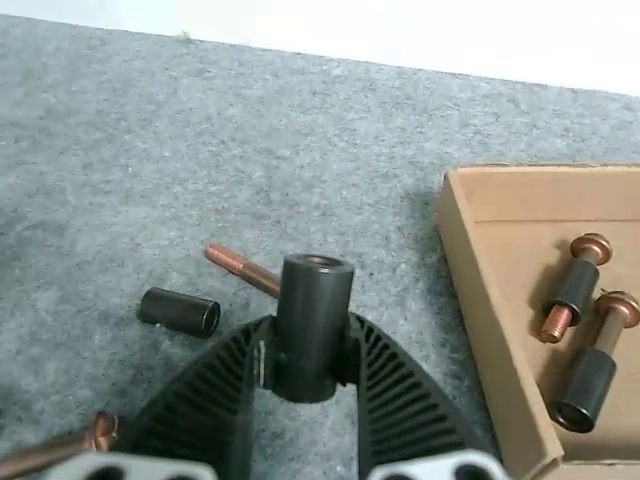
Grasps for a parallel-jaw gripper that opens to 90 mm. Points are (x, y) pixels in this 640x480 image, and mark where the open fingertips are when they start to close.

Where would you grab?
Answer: [[160, 352], [197, 286]]

